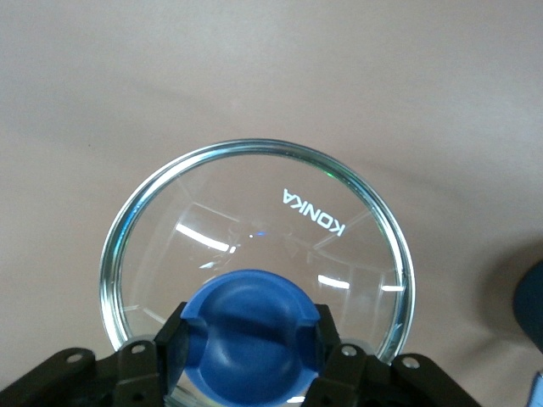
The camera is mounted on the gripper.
Input: Pixel (486, 66) is how far from pixel (316, 386) in centimetres? Reply in plain English.
Output: Taking depth into account, pixel (316, 386) and pixel (486, 66) are 42.0 cm apart.
Input: Between pixel (471, 94) and pixel (114, 269), what's the distance in centimetres? Reply in plain English.
Output: Measured point to point, pixel (471, 94) and pixel (114, 269) are 41.2 cm apart.
Input: Between pixel (62, 318) and pixel (310, 137), what's the distance in centimetres? Reply in plain English.
Output: The estimated distance from pixel (310, 137) to pixel (62, 318) is 54.4 cm.
Input: Find how much deeper pixel (62, 318) is than pixel (486, 66) in this image. Answer in centimetres. Reply in plain English.
Output: The front-to-back separation from pixel (486, 66) back to pixel (62, 318) is 21.8 cm.
